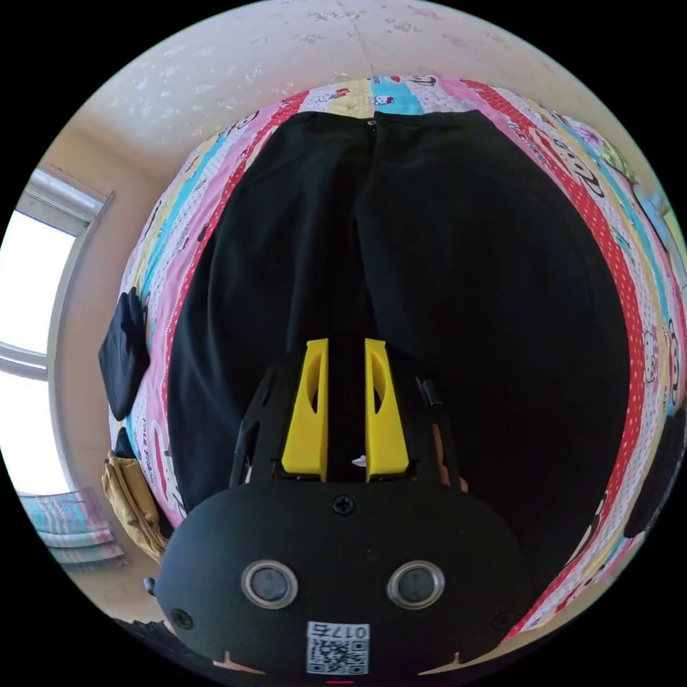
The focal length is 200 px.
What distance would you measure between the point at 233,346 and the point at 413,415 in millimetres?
156

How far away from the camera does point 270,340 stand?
155 millimetres

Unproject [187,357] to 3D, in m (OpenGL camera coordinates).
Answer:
(-0.179, -0.009, -0.187)

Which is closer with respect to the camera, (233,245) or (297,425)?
(297,425)

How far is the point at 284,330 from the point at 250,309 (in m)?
0.041

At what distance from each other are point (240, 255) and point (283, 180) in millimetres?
105

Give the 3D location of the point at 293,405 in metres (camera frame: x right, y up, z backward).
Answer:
(-0.021, -0.023, -0.079)

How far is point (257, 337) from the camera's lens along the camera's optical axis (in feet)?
0.519

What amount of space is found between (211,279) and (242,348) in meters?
0.096

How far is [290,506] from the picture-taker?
0.141 ft

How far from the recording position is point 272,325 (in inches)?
6.14

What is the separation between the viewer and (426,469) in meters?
0.056

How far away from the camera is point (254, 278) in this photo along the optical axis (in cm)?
16.5

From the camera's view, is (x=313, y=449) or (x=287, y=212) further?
(x=287, y=212)

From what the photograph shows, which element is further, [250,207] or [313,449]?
[250,207]

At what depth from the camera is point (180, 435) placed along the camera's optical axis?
0.612 ft

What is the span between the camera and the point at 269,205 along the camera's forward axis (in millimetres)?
175
